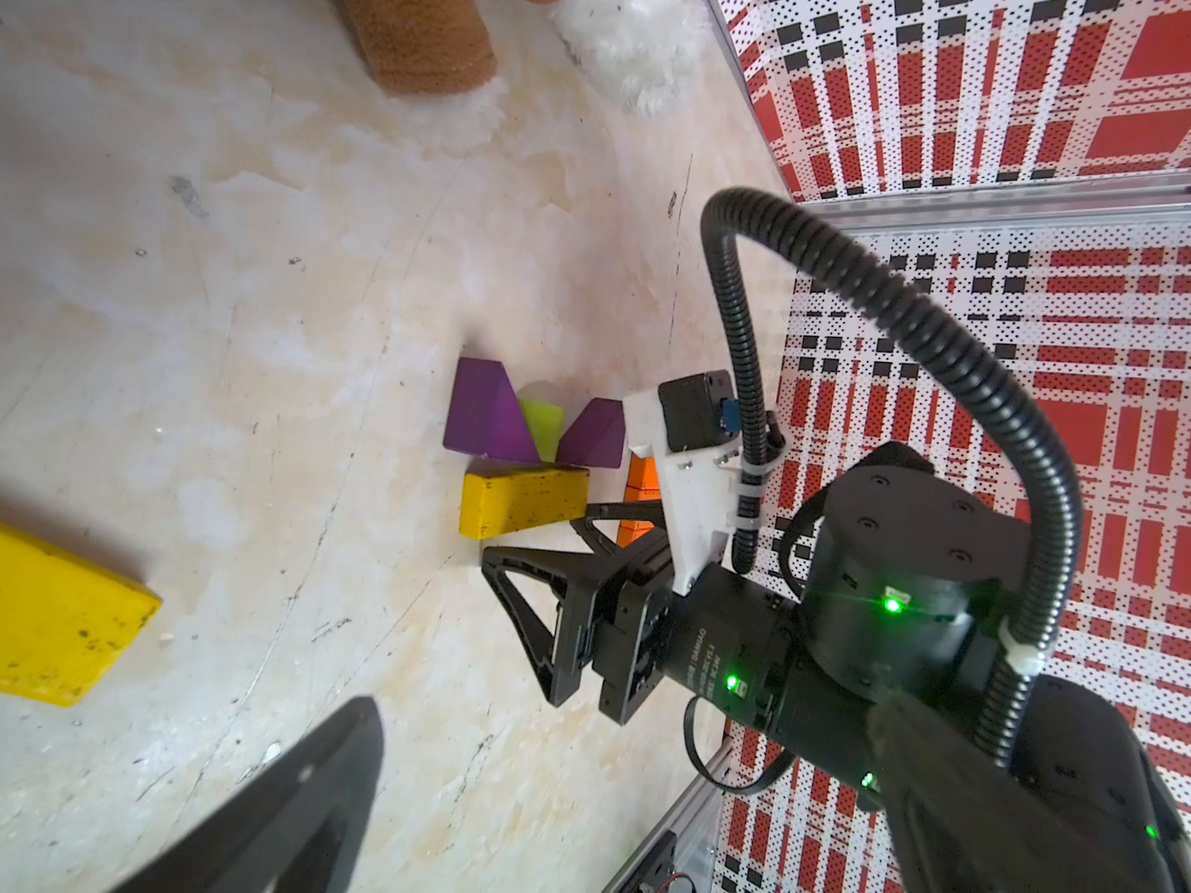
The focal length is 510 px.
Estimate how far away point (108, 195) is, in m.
0.136
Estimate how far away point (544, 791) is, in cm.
35.3
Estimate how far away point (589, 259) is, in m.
0.316
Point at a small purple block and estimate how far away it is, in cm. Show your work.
Position in the image: (485, 431)
Opposite edges: (490, 458), (506, 374)
Span in the image = sqrt((506 - 490)^2 + (458 - 374)^2) = 86 px
Physical span: about 3.7 cm
Depth = focal length * physical span / span in the image = 510 * 3.7 / 86 = 21.9 cm
